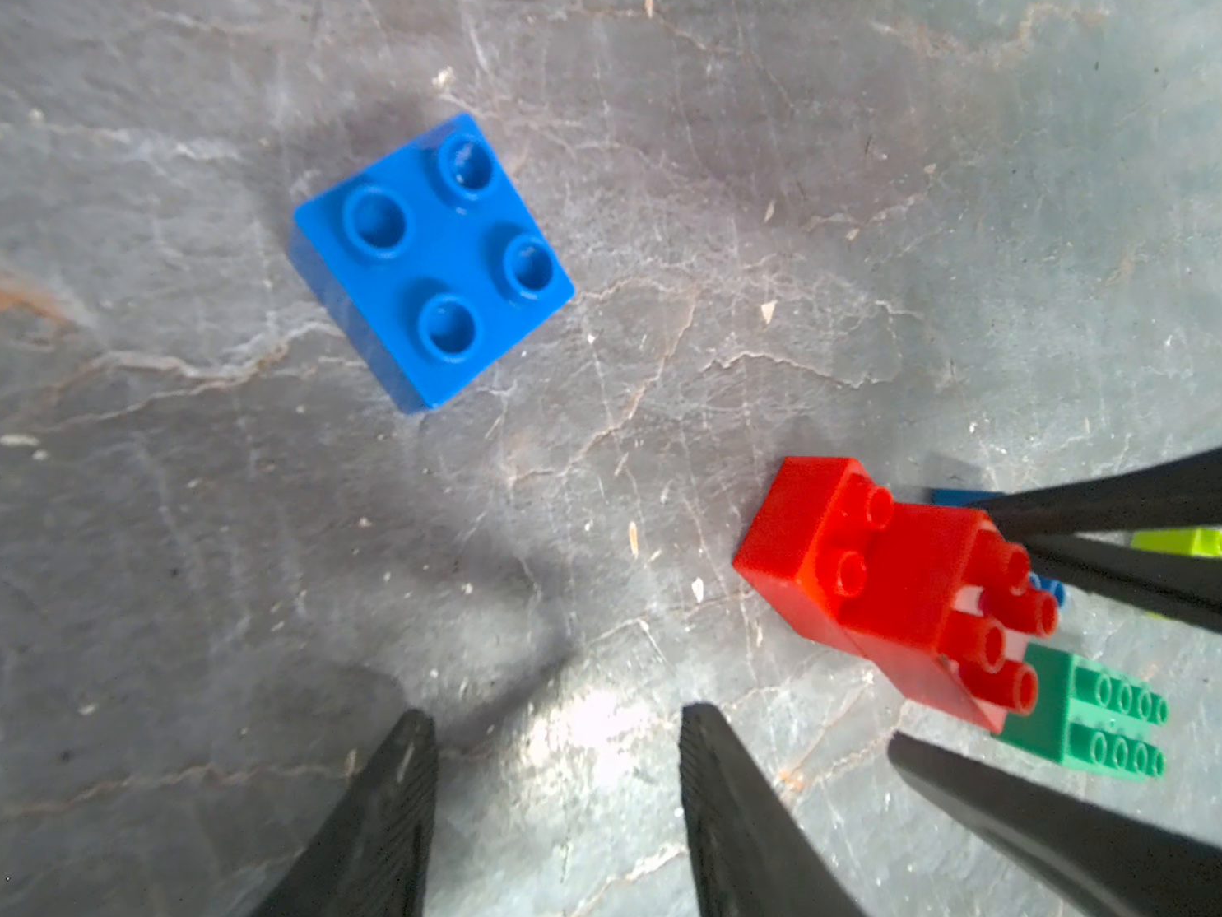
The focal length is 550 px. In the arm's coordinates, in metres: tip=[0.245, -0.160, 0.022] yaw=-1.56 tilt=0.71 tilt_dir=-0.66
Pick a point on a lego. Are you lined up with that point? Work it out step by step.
Lego: pixel (425, 260)
Going straight down, the gripper lands at: (521, 714)
Gap right in the picture ≈ -0.025 m
Gap up in the picture ≈ 0.073 m
Picture right, in the arm's axes = (cos(yaw), sin(yaw)) = (cos(-1.56), sin(-1.56)) = (0.011, -1.000)
Picture up, in the arm's axes = (-sin(yaw), cos(yaw)) = (1.000, 0.011)
Move = gap right · picture right + gap up · picture up = -0.025 · (0.011, -1.000) + 0.073 · (1.000, 0.011) = (0.073, 0.026) m
Target = tip + move = (0.245, -0.160) + (0.073, 0.026) = (0.318, -0.134) m
Distance to move = √(0.073² + 0.026²) = 0.077 m
Lined up (within 0.02 m)? 0.077 ≥ 0.02, so no
